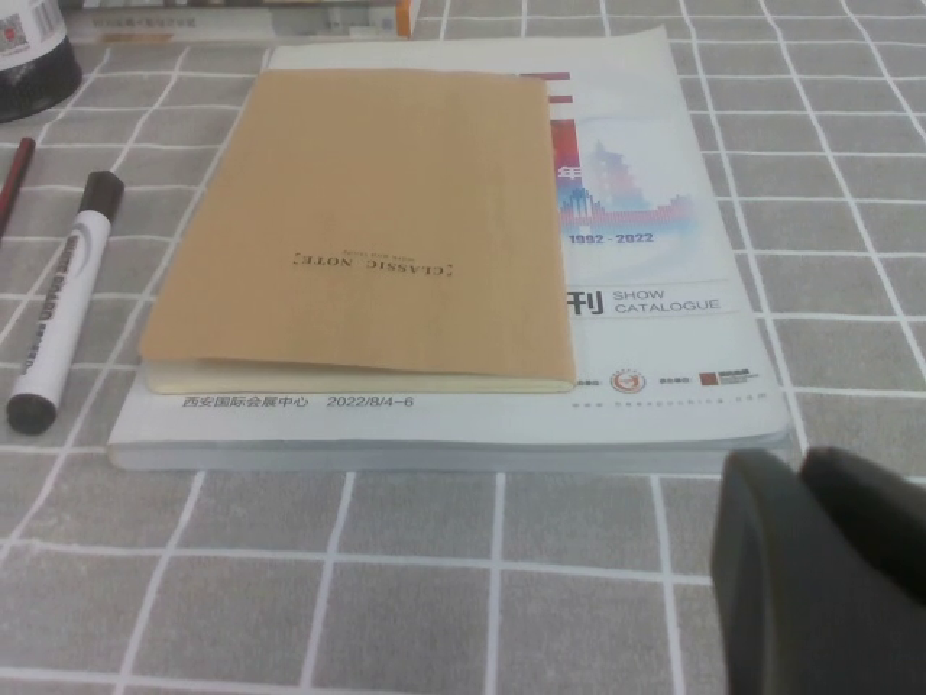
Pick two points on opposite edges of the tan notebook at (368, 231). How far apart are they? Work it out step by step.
Actual size ≈ 14.3 cm
Edge pixels: (186, 232), (558, 231)
Size in the image = √((558 - 186)² + (232 - 231)²) = 372 px
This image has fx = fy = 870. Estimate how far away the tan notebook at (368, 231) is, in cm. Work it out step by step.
Distance from the camera = focal length · actual size / size in the image = 870 · 14.3 / 372 = 33.4 cm
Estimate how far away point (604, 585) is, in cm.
25.0
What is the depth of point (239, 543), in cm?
26.4
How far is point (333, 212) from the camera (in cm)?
34.6
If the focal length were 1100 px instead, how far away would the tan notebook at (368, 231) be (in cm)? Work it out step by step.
Distance from the camera = focal length · actual size / size in the image = 1100 · 14.3 / 372 = 42.3 cm
